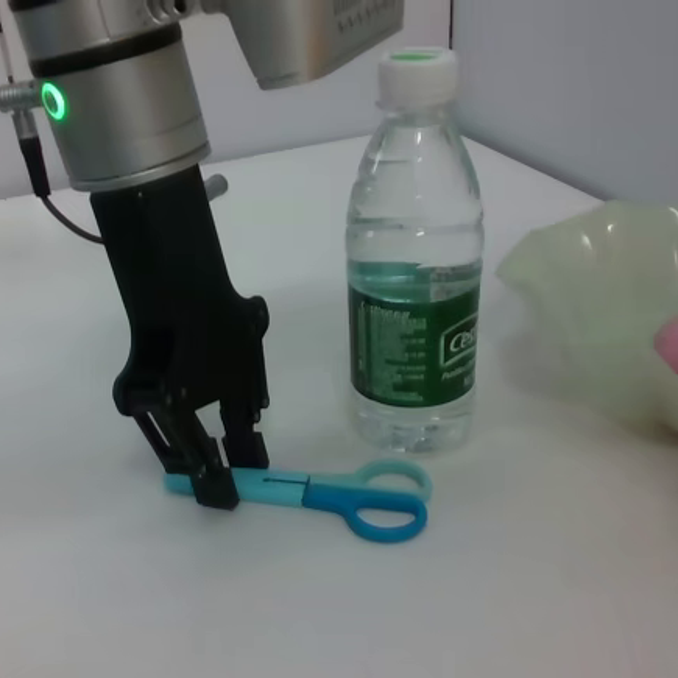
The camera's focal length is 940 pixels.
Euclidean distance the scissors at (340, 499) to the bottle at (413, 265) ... 10.7 cm
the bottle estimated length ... 18.0 cm
